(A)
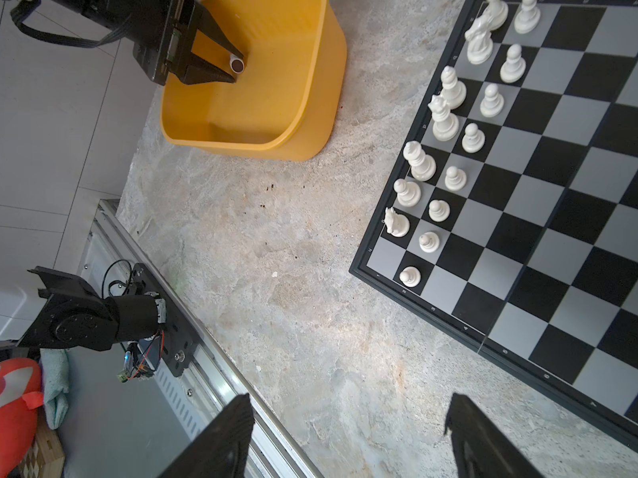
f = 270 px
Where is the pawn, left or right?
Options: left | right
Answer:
right
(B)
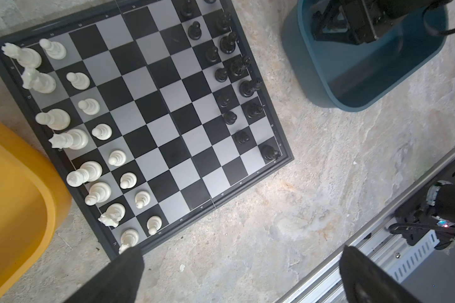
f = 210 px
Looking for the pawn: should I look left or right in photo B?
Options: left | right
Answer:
left
